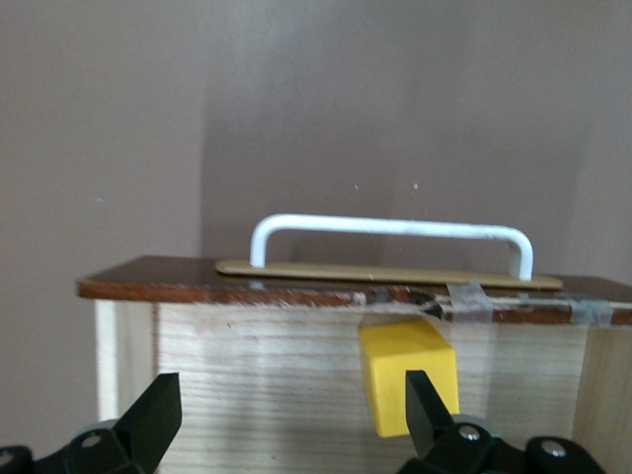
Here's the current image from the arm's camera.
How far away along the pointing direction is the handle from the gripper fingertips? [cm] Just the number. 6.6
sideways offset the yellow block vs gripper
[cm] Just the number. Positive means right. 5.7
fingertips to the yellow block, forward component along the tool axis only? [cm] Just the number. 5.4
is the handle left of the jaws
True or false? false
